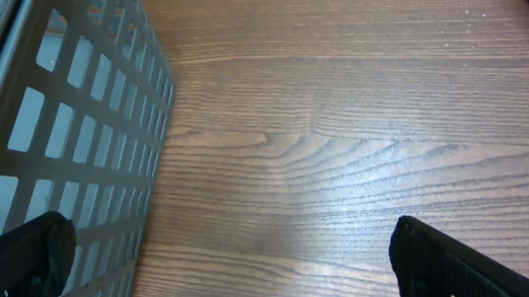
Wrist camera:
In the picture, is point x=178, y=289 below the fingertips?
Yes.
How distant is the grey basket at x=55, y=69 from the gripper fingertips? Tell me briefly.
4.0 in in a straight line.
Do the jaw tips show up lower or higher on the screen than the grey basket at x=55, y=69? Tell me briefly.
The jaw tips are lower in the image.
